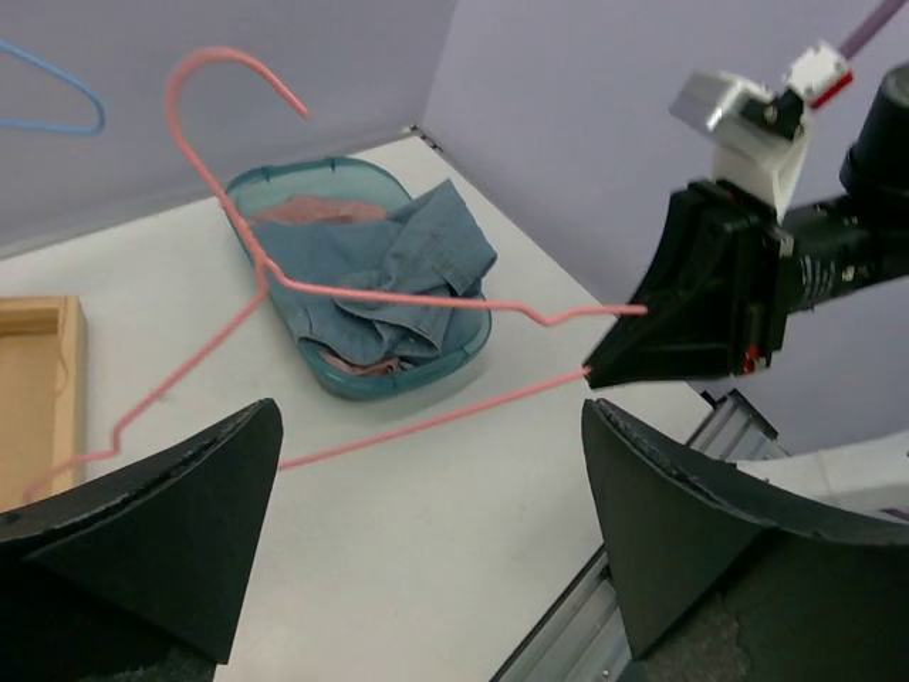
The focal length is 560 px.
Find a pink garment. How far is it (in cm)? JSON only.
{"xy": [301, 209], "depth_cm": 75.8}
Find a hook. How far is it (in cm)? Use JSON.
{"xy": [33, 127], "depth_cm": 57.9}
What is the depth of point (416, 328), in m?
0.635
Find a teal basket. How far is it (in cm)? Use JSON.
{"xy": [263, 188], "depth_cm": 74.2}
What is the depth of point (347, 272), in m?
0.685
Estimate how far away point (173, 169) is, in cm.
76.4
